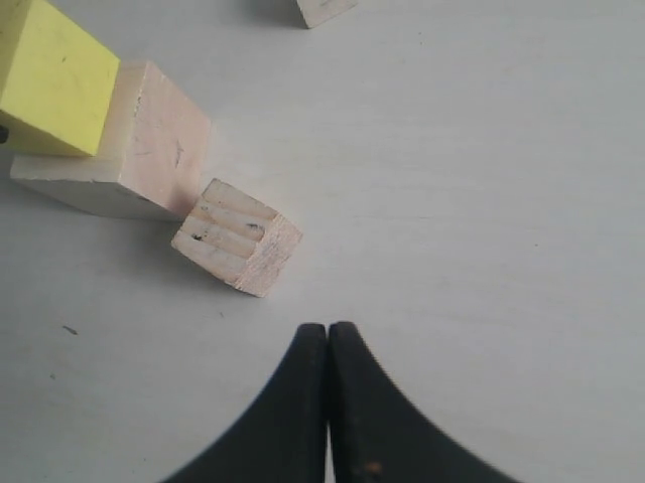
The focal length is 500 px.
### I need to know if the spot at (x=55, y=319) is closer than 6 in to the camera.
No.

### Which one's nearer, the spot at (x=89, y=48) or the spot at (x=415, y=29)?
The spot at (x=89, y=48).

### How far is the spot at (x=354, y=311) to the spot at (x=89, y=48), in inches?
~8.3 in.

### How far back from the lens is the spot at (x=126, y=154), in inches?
~11.2 in.

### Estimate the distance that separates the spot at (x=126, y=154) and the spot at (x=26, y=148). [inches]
~2.3 in.

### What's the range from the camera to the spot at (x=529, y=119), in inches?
~12.2 in.

